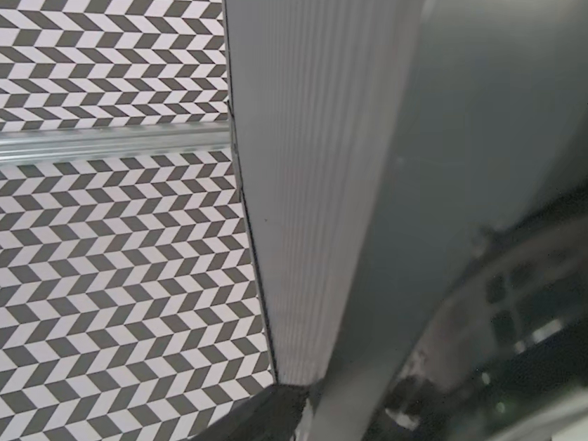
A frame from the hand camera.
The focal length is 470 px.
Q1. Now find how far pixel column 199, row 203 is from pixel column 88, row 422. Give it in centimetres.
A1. About 30.0 centimetres.

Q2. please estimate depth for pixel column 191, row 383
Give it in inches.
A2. About 27.7 inches.

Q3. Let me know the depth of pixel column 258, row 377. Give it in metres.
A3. About 0.718 metres.

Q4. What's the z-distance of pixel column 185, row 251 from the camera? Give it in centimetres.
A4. About 77.2 centimetres.

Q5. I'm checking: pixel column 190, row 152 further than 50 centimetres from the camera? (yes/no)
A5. Yes.

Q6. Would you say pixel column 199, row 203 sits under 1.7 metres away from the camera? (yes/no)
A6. Yes.

